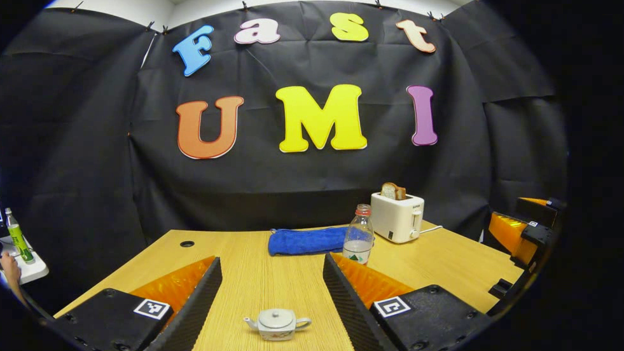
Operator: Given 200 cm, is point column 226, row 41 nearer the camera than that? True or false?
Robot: true
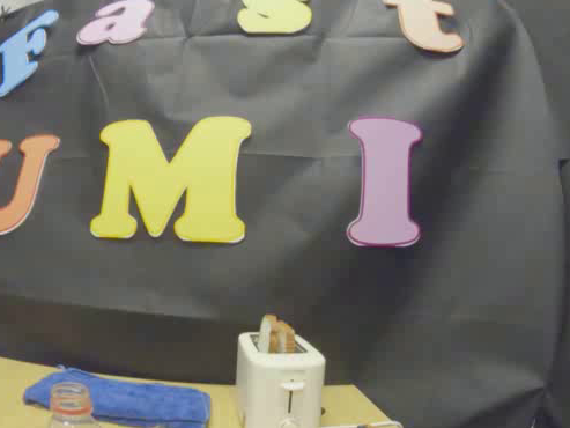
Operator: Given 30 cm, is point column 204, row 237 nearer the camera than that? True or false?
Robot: false
